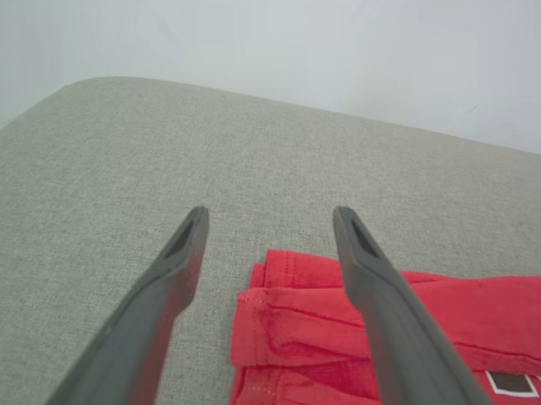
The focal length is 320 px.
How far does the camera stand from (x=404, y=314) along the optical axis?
67 millimetres

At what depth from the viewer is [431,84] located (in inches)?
21.60

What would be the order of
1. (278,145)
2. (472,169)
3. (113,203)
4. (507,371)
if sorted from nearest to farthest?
(507,371) → (113,203) → (278,145) → (472,169)

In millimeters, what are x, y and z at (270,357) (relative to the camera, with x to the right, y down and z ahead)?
(0, 73, 151)

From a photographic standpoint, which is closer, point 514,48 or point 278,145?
point 278,145

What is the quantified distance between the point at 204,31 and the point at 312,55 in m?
0.187

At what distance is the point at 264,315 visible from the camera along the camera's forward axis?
0.507 ft

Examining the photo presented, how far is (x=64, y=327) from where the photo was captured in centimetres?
16.5

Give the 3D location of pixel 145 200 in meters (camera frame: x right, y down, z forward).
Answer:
(-0.093, -0.001, 0.231)

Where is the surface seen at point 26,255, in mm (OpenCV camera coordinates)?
(-151, 33, 189)

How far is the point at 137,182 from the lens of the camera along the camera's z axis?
24.5cm

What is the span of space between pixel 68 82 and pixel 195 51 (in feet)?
0.870

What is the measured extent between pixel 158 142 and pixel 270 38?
12.99 inches

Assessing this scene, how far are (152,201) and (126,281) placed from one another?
0.066m

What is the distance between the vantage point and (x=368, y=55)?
1.710 ft

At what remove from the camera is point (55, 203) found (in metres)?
0.221

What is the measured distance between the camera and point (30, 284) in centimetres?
17.7

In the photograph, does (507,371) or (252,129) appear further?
(252,129)

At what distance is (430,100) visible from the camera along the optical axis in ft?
1.869

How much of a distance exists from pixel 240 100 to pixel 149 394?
0.376 metres

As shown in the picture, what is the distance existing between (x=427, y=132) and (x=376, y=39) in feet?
0.670

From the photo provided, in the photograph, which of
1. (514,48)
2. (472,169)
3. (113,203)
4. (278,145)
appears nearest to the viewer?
(113,203)

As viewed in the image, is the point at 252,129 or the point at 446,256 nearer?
the point at 446,256
